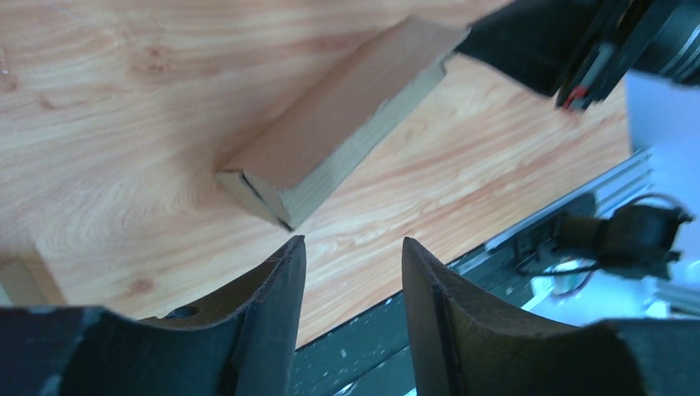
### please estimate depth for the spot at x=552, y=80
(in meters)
0.237

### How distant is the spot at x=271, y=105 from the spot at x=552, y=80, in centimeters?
21.8

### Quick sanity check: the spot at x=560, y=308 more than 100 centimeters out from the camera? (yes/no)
No

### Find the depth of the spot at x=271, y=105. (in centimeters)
31.0

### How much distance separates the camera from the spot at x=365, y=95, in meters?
0.236

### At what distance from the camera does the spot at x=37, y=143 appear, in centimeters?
23.5

